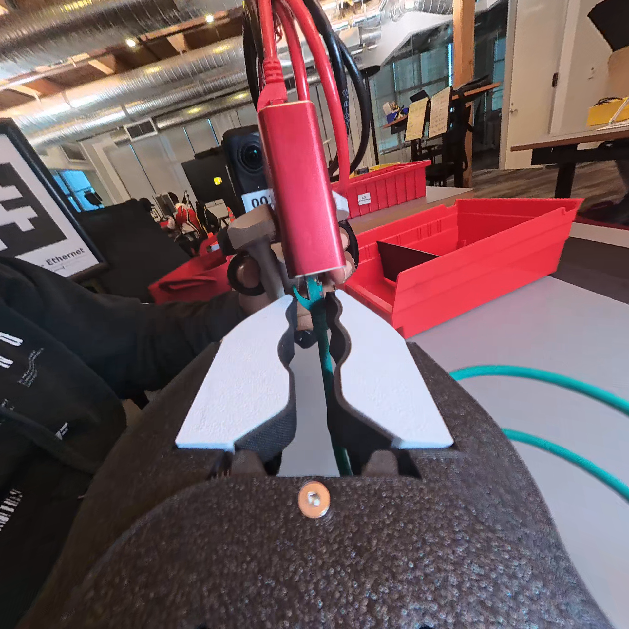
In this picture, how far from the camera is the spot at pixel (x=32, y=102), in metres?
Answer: The camera is 4.183 m from the spot at pixel (x=32, y=102).
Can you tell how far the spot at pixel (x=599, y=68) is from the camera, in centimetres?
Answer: I'd say 342.4 cm.
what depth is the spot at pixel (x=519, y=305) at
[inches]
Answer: 14.0 in, roughly.
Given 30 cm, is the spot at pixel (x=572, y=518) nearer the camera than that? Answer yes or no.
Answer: yes
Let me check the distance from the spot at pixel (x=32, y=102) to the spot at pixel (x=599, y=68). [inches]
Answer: roughly 322.5 in
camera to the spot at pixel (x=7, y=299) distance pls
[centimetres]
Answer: 27.9 cm, roughly.
